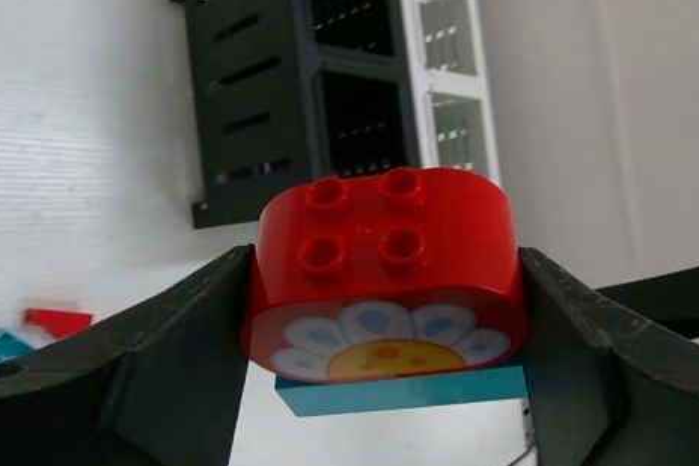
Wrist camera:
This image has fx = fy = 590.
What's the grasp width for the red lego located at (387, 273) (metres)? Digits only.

0.056

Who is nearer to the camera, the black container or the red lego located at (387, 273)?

red lego

